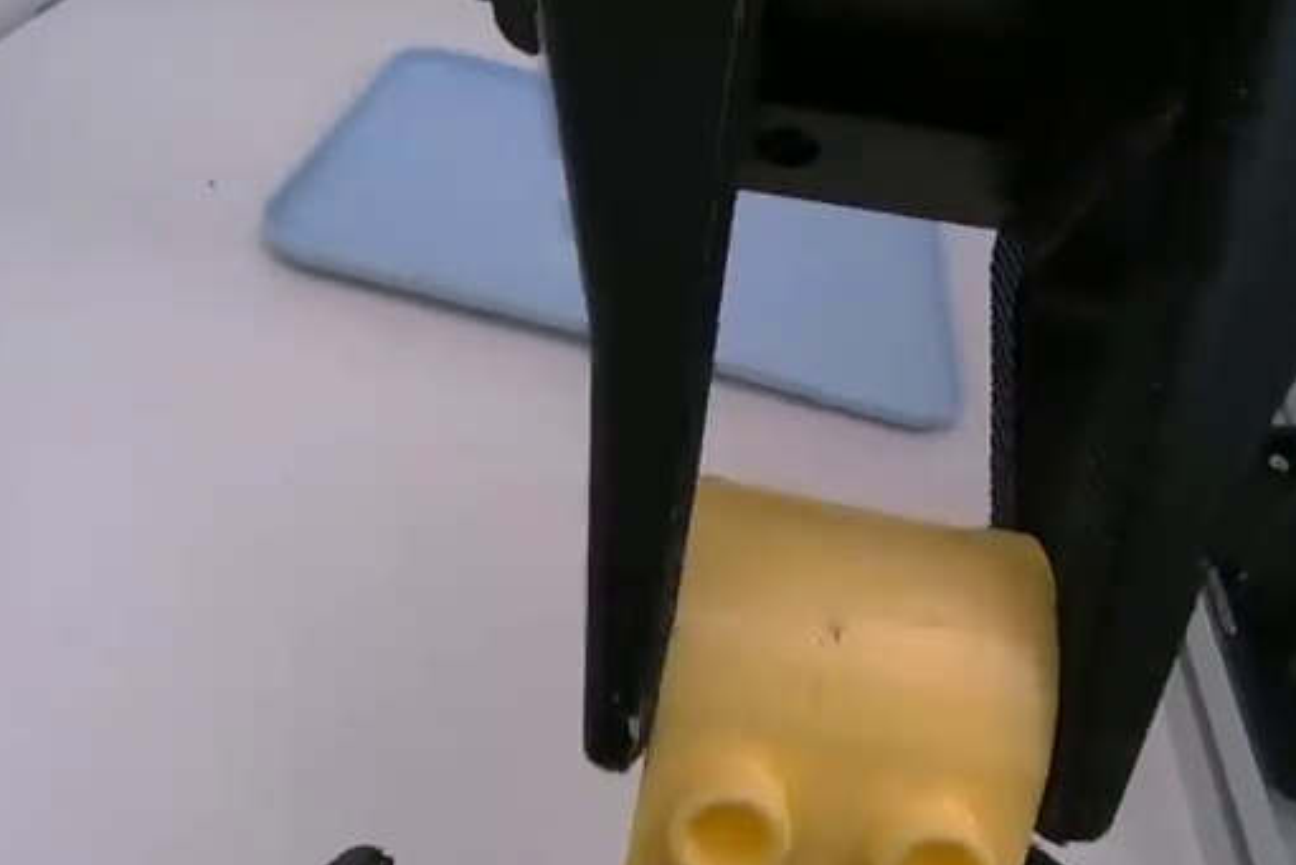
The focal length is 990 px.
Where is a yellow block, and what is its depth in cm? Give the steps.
Position in the image: (850, 754)
Edges: (644, 757), (1030, 834)
Size in the image = sqrt((1030 - 644)^2 + (834 - 757)^2) = 394 px
True size ≈ 3.1 cm
Distance from the camera = focal length * true size / size in the image = 990 * 3.1 / 394 = 7.8 cm
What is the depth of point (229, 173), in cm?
53.9
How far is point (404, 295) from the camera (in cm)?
50.3
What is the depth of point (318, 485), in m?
0.408
